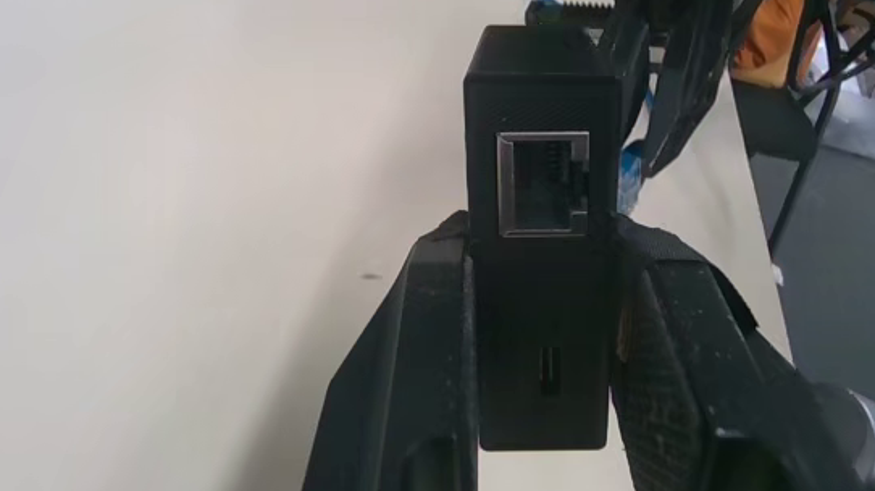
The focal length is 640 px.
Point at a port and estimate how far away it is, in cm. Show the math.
Pixel: (541, 167)
Edges: (543, 133), (543, 235)
Apparent size = 235 - 133 = 102 px
Physical size ≈ 1.4 cm
Depth = focal length × physical size / apparent size = 640 × 1.4 / 102 = 8.8 cm
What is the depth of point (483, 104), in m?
0.085
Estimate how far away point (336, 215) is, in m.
0.232
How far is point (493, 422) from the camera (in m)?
0.092
